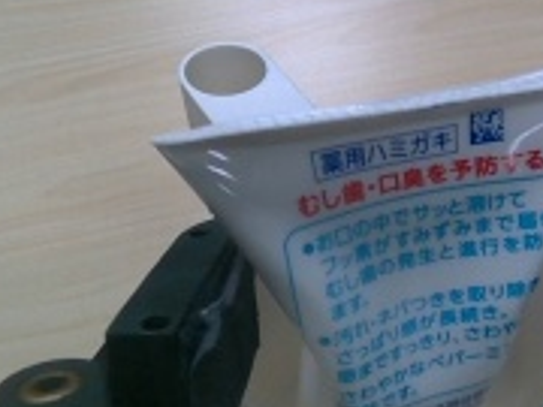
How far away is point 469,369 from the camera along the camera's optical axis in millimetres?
83

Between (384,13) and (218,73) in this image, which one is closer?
(218,73)

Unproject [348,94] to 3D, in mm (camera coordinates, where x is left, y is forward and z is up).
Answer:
(-37, 305, 51)

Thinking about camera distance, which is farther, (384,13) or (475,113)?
(384,13)

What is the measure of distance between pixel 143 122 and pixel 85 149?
0.088ft

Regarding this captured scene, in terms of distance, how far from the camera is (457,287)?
78mm

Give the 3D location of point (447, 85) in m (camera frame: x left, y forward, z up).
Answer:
(-0.086, 0.310, 0.057)

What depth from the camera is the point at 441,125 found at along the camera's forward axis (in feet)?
0.222

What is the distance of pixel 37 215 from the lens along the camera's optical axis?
0.260 meters

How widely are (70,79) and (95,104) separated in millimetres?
21

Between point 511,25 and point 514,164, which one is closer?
point 514,164

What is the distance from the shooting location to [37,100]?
30.3 centimetres

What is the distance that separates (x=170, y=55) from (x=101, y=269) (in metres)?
0.125

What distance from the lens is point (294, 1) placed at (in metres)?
0.354

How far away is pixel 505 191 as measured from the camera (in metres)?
0.072

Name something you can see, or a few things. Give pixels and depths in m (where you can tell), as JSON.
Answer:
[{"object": "white toothpaste tube", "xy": [429, 203], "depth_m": 0.073}, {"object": "white ring-shaped handle", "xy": [221, 70]}]

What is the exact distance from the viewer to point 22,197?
26.7 cm

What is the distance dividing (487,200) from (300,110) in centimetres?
8.4
